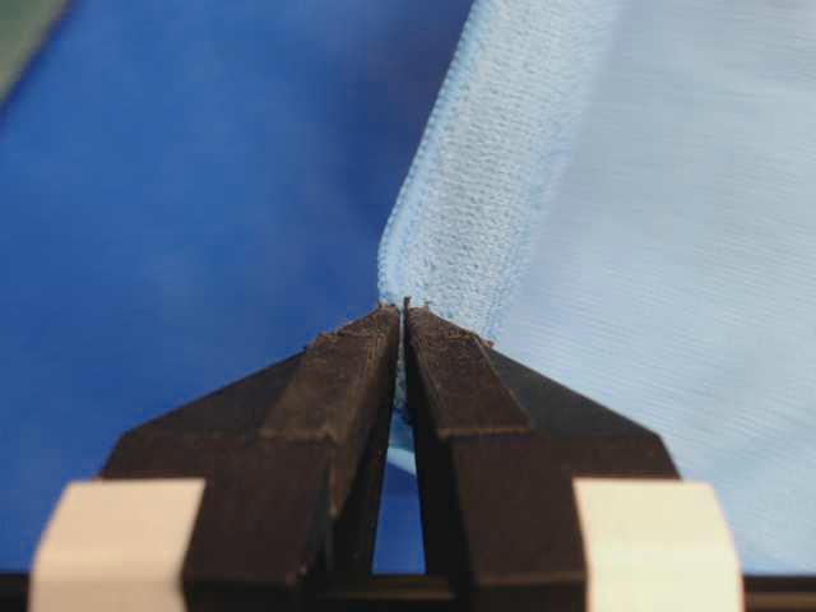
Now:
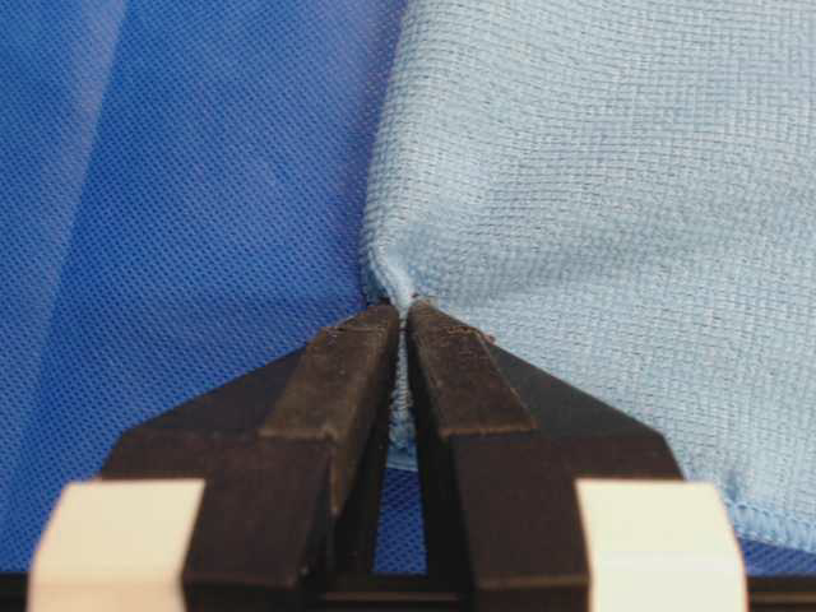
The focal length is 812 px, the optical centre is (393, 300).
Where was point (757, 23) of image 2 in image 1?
out of view
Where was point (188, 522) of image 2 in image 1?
on the gripper
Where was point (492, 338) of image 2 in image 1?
moved
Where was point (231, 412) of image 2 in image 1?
on the gripper
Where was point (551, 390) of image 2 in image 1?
on the gripper
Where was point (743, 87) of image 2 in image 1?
out of view
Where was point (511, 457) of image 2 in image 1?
on the gripper
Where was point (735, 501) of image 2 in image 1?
out of view
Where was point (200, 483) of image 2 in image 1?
on the gripper
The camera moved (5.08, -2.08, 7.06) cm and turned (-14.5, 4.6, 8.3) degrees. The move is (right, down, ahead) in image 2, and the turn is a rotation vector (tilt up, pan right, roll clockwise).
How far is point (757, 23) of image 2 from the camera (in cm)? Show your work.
Same point in image 1: out of view, so can't triangulate
Estimated depth ≈ 15.2 cm
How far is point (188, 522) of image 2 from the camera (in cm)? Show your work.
Same point in image 1: it moves with the camera, so can't triangulate
Estimated depth ≈ 7.0 cm
